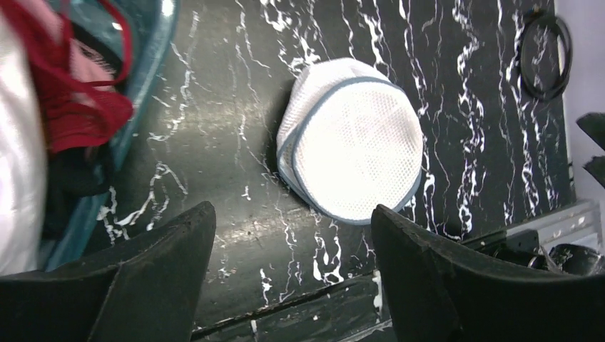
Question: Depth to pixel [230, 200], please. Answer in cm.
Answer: Around 33.1 cm.

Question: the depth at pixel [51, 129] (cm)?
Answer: Around 19.5 cm.

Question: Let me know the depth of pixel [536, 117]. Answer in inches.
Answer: Around 20.6 in.

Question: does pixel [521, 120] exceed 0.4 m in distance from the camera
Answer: Yes.

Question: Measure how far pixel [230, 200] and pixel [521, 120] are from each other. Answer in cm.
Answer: Around 49.4 cm.

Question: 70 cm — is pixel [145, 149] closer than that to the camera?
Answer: Yes.

